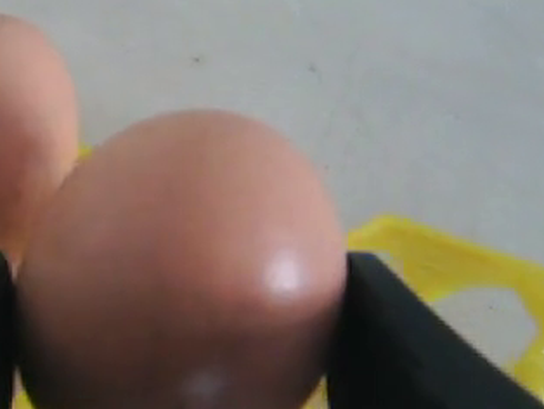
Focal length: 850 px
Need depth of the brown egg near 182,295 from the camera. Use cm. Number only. 10.1
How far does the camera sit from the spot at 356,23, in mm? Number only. 227
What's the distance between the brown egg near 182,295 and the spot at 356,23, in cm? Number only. 14.2
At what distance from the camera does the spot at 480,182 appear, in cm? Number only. 22.1
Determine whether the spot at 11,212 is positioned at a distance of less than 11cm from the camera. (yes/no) no
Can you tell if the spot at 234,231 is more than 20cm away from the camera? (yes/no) no
